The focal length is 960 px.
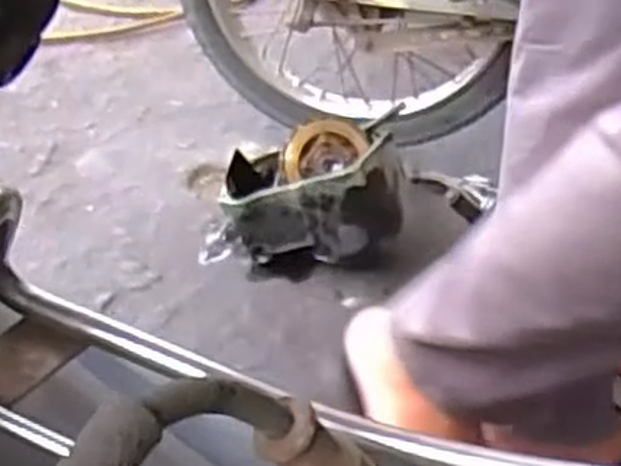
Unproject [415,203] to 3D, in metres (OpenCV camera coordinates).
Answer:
(0.153, -0.043, 1.392)

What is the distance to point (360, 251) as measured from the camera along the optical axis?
47.66 inches

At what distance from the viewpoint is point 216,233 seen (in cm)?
131.5

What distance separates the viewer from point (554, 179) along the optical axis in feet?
2.147

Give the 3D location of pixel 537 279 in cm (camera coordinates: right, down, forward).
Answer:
(15.7, 3.2, 66.3)

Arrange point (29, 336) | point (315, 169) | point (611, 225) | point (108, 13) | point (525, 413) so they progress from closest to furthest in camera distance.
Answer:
1. point (29, 336)
2. point (611, 225)
3. point (525, 413)
4. point (315, 169)
5. point (108, 13)

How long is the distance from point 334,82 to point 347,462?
1.409m

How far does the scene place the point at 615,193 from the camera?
1.976 feet

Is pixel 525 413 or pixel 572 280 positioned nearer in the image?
pixel 572 280

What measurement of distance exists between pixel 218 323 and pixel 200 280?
96 mm

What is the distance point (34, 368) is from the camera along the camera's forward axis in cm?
23.7

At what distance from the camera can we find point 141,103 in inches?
65.58

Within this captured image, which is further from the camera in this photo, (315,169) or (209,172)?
(209,172)

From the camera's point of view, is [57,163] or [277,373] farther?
[57,163]

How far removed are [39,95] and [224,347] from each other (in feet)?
2.457

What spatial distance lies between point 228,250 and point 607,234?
0.731m

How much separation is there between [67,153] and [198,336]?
0.514m

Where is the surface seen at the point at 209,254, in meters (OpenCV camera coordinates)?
(-0.132, 0.028, 1.267)

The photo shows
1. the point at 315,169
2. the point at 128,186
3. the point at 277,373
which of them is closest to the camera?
the point at 277,373

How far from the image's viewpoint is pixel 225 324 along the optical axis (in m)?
1.131

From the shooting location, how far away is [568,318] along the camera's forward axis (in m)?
0.647

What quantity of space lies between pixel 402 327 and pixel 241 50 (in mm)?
754

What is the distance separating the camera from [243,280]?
1.219 m
